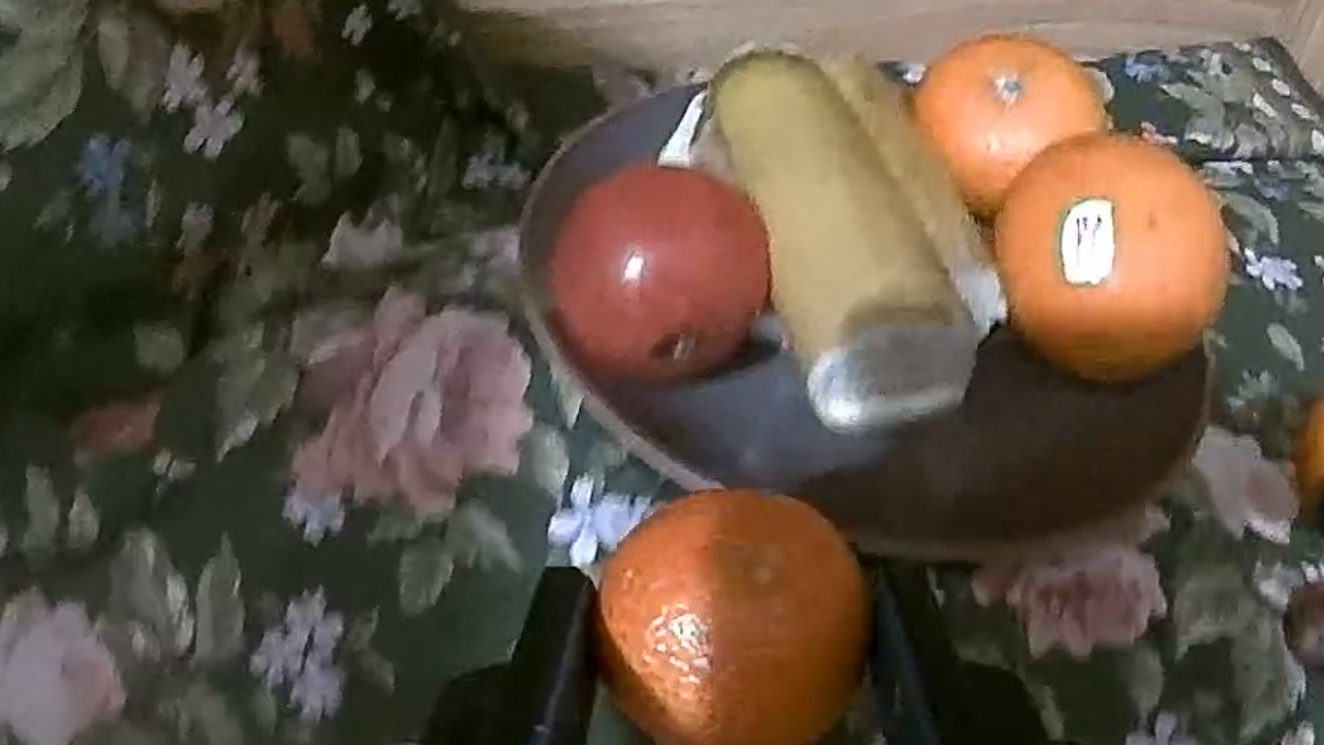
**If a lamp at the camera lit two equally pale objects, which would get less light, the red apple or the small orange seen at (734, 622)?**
The red apple

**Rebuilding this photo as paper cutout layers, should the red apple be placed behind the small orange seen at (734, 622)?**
Yes

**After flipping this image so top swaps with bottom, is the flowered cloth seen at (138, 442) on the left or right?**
Left

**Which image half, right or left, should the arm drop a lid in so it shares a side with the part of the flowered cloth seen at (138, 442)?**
Left

